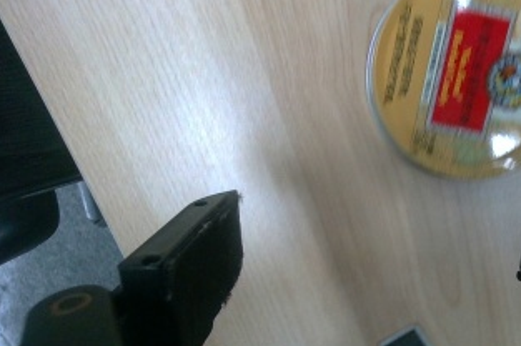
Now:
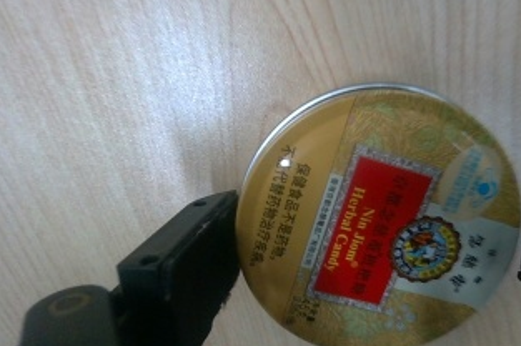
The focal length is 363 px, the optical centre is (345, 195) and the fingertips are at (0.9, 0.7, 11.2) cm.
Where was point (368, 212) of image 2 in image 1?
[467, 52]
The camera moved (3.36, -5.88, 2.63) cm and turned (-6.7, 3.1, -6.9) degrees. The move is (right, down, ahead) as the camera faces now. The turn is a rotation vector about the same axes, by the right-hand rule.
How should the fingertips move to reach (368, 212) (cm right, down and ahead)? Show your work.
In image 1: (467, 52)
Lens distortion: small
With the camera's turn undone = (467, 52) rotated by (6.7, -3.1, 6.9) degrees = (471, 19)
Shift in y = 19 - 212 = -193 px
Pixels from centre = 19 - 195 = -176 px
Depth = (focal length * move down - pixels from centre * move ahead) / shift = (363 * (-5.88) - (-176) * 2.63) / (-193) = (-2134.44 - (-462.88)) / (-193) = -1671.56 / (-193) = 8.7 cm
Right of the camera = (x - centre x) * depth / focal length = (368 - 345) * 8.7 / 363 = 0.6 cm
Down from the camera = (y - centre y) * depth / focal length = (212 - 195) * 8.7 / 363 = 0.4 cm
Offset = (right, down, depth) - fingertips = (0.6, 0.4, 8.7) - (0.9, 0.7, 11.2) = (-0.3, -0.3, -2.5) cm
Would closing now pinch that exact spot? maybe
